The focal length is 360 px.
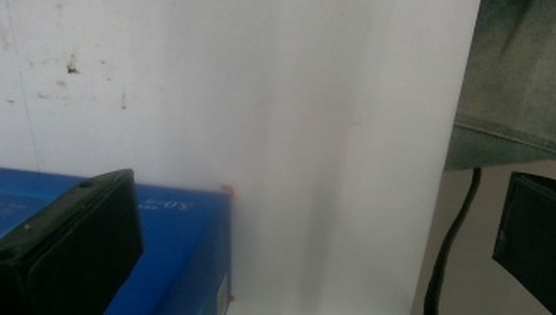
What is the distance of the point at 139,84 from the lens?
0.817ft

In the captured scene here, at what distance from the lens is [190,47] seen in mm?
237

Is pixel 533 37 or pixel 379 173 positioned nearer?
pixel 379 173

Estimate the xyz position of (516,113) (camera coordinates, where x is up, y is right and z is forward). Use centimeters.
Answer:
(4.0, 21.6, 32.6)

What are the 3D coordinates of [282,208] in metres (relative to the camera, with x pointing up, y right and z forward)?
(-0.037, 0.003, 0.262)

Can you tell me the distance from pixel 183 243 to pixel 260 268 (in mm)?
99

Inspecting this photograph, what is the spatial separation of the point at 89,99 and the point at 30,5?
0.223 ft

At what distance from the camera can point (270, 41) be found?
0.752ft

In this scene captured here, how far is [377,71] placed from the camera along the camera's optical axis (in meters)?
0.23

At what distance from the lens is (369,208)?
253 mm

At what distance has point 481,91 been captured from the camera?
0.33 meters

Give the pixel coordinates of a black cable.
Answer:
[441,277]

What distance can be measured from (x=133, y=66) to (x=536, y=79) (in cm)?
33.3

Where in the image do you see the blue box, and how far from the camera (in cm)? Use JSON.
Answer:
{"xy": [176, 262], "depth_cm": 18.3}

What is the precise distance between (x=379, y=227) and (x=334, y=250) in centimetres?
3.8

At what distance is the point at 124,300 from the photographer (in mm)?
154

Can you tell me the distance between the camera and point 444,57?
0.22 meters

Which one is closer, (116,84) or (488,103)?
(116,84)

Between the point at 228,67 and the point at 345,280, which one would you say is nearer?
the point at 228,67
